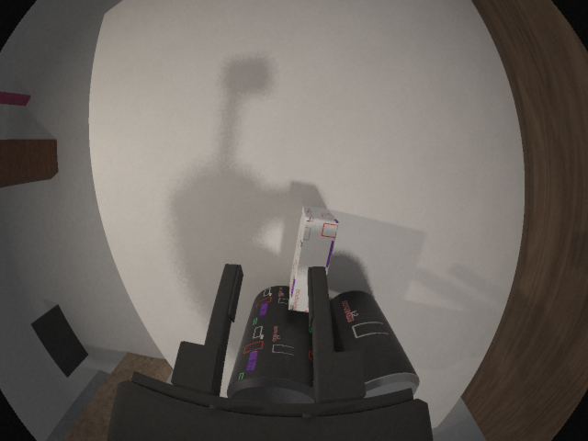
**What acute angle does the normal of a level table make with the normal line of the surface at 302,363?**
90 degrees.

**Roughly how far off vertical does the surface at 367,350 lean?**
0 degrees.

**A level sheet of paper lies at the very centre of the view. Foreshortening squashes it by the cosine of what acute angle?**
13 degrees.

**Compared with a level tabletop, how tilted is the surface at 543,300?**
90 degrees.

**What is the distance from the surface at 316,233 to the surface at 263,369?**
10 cm.

